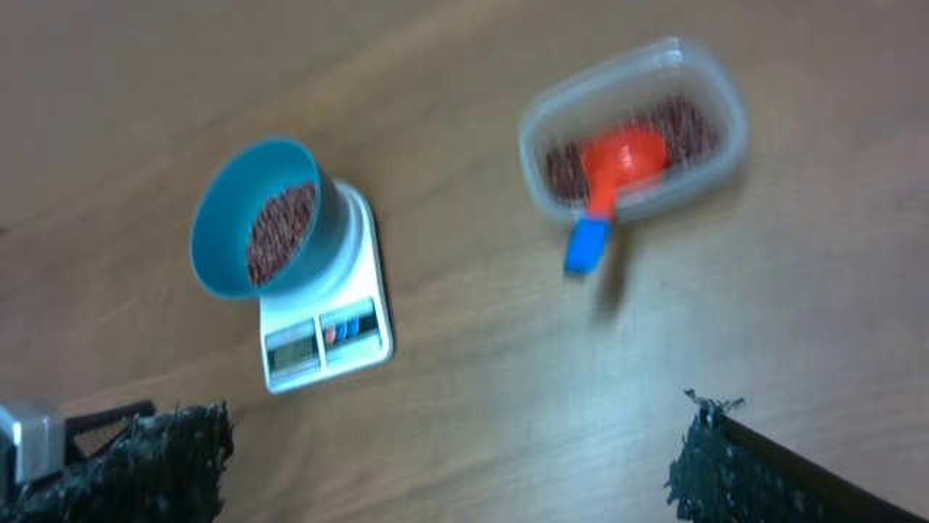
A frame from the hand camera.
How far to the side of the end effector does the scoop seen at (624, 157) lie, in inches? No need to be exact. 5 to the right
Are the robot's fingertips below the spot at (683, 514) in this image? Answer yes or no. no
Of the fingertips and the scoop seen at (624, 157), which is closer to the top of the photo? the scoop seen at (624, 157)
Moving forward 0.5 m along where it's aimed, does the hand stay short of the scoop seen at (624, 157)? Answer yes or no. no
